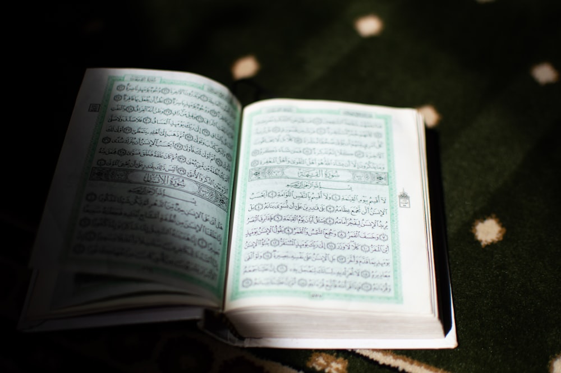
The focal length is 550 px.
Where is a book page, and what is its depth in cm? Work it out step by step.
Position in the image: (144, 180)
Endpoints: (120, 276), (173, 72)
Apparent size = sqrt((173 - 120)^2 + (276 - 72)^2) = 211 px
Real size ≈ 14.4 cm
Depth = focal length * real size / apparent size = 550 * 14.4 / 211 = 37.5 cm
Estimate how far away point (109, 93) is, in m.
0.402
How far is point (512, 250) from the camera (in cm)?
41.2
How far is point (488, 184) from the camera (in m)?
0.439
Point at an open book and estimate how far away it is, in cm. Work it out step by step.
Position in the image: (242, 220)
Endpoints: (50, 193), (444, 253)
Apparent size = sqrt((444 - 50)^2 + (253 - 193)^2) = 399 px
Real size ≈ 27.3 cm
Depth = focal length * real size / apparent size = 550 * 27.3 / 399 = 37.6 cm
